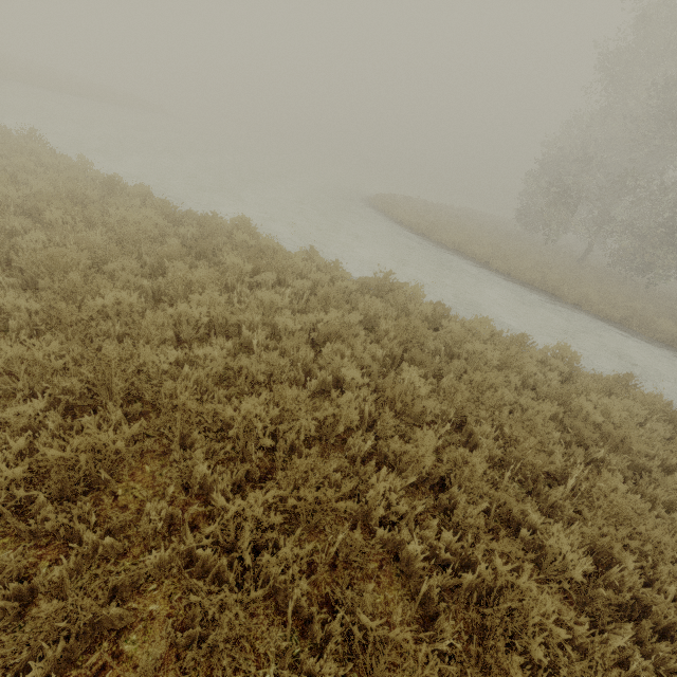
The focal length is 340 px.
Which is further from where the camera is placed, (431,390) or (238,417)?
(431,390)

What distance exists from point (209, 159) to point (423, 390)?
2311 cm

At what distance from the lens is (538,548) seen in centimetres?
359

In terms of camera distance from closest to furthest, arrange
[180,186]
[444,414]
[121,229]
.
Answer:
1. [444,414]
2. [121,229]
3. [180,186]

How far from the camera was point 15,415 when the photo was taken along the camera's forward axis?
3.03m

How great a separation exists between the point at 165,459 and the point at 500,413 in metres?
4.45

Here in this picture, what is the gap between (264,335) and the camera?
17.2ft

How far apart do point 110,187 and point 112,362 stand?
7861 millimetres

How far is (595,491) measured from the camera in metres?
4.12

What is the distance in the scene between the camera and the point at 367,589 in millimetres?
2672

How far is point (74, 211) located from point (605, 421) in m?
10.3

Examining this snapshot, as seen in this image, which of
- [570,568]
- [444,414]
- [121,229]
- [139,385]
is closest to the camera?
[570,568]

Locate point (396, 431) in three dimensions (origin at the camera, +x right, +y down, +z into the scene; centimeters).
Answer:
(76, 121, 444)

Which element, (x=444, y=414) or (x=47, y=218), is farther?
(x=47, y=218)

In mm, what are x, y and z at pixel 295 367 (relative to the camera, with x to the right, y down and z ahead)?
(-621, 422, 4906)

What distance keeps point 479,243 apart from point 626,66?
14325 millimetres

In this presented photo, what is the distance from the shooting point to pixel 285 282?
7.44 meters

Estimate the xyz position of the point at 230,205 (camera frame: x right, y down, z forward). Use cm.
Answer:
(-430, -527, 1343)

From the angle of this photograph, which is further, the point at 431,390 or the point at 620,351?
the point at 620,351

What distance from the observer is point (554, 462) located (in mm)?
4762

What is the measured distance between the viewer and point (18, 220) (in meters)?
5.96

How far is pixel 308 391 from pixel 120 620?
2.73 m
